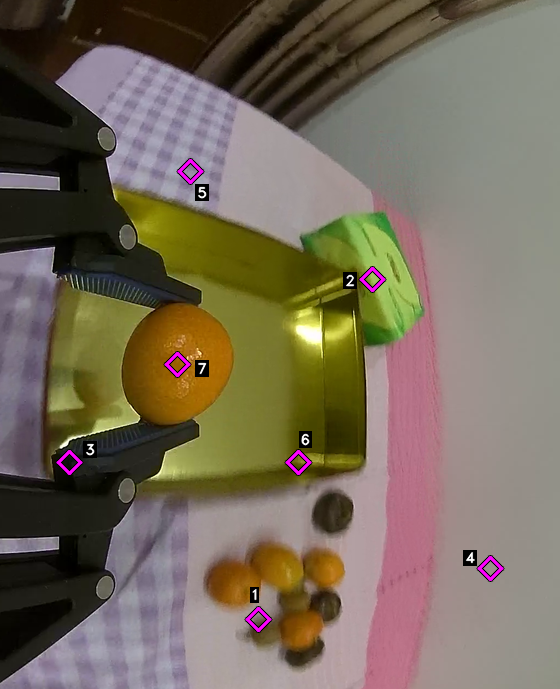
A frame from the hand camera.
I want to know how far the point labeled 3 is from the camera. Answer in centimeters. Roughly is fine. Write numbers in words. six centimetres
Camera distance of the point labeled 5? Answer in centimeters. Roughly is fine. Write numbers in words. twenty-seven centimetres
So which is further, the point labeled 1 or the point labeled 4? the point labeled 4
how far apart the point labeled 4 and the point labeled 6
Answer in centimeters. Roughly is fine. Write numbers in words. thirty-six centimetres
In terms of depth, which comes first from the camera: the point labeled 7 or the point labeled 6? the point labeled 7
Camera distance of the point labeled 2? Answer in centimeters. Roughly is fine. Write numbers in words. thirty-one centimetres
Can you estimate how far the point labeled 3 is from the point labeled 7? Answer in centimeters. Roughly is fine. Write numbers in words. four centimetres
